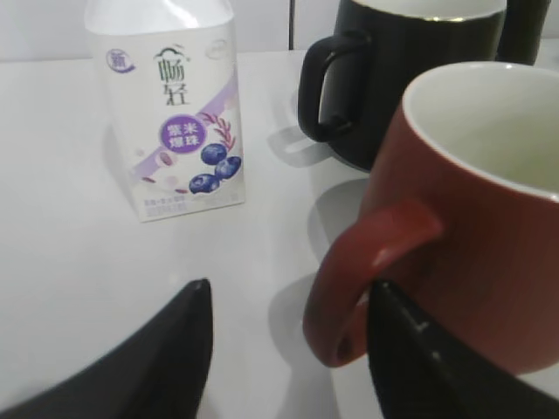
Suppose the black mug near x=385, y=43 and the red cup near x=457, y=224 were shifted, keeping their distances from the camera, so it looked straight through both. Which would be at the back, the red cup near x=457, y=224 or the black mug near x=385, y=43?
The black mug.

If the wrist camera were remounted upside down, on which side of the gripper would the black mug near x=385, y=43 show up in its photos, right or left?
Left.

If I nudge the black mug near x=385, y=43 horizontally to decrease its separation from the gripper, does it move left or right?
Left.

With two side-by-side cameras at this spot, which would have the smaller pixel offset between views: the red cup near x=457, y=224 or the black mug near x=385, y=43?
The black mug.

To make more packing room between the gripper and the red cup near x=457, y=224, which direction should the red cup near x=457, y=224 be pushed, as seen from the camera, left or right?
Right.

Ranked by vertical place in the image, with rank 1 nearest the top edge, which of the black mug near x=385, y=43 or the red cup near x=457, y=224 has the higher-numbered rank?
The red cup.

